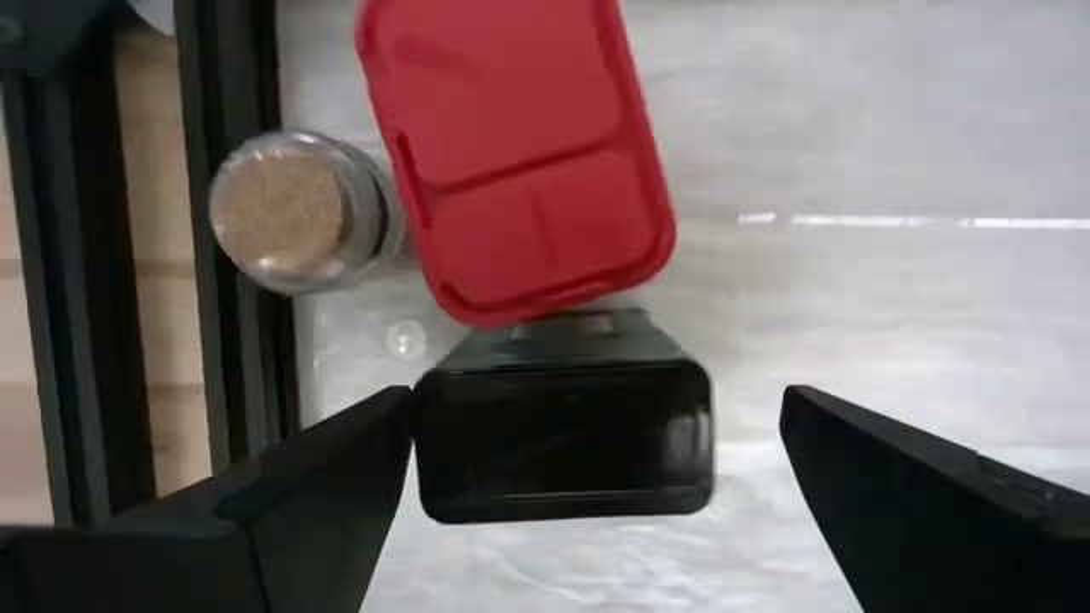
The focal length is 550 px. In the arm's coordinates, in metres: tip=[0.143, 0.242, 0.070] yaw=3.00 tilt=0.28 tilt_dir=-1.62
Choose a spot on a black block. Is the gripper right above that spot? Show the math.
Black block: at (562, 433)
Where the gripper would land: (601, 407)
Gap right in the picture ≈ -0.008 m
Gap up in the picture ≈ -0.003 m
Picture right, in the arm's axes = (cos(yaw), sin(yaw)) = (cos(3.00), sin(3.00)) = (-0.990, 0.141)
Picture up, in the arm's axes = (-sin(yaw), cos(yaw)) = (-0.141, -0.990)
Move = gap right × picture right + gap up × picture up = -0.008 × (-0.990, 0.141) + (-0.003) × (-0.141, -0.990) = (0.008, 0.002) m
Target = tip + move = (0.143, 0.242) + (0.008, 0.002) = (0.151, 0.244) m
Length of the move = √(0.008² + 0.002²) = 0.008 m
Lined up (within 0.02 m)? 0.008 < 0.02, so yes
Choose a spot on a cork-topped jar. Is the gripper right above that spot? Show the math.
Cork-topped jar: at (292, 210)
Where the gripper would land: (601, 407)
Gap right in the picture ≈ -0.072 m
Gap up in the picture ≈ 0.041 m
Picture right, in the arm's axes = (cos(yaw), sin(yaw)) = (cos(3.00), sin(3.00)) = (-0.990, 0.141)
Picture up, in the arm's axes = (-sin(yaw), cos(yaw)) = (-0.141, -0.990)
Move = gap right × picture right + gap up × picture up = -0.072 × (-0.990, 0.141) + 0.041 × (-0.141, -0.990) = (0.065, -0.051) m
Target = tip + move = (0.143, 0.242) + (0.065, -0.051) = (0.208, 0.191) m
Length of the move = √(0.065² + (-0.051)²) = 0.083 m
Lined up (within 0.02 m)? 0.083 ≥ 0.02, so no
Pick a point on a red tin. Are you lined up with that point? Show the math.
Red tin: at (513, 155)
Where the gripper would land: (601, 407)
Gap right in the picture ≈ -0.017 m
Gap up in the picture ≈ 0.048 m
Picture right, in the arm's axes = (cos(yaw), sin(yaw)) = (cos(3.00), sin(3.00)) = (-0.990, 0.141)
Picture up, in the arm's axes = (-sin(yaw), cos(yaw)) = (-0.141, -0.990)
Move = gap right × picture right + gap up × picture up = -0.017 × (-0.990, 0.141) + 0.048 × (-0.141, -0.990) = (0.010, -0.050) m
Target = tip + move = (0.143, 0.242) + (0.010, -0.050) = (0.153, 0.192) m
Length of the move = √(0.010² + (-0.050)²) = 0.051 m
Lined up (within 0.02 m)? 0.051 ≥ 0.02, so no
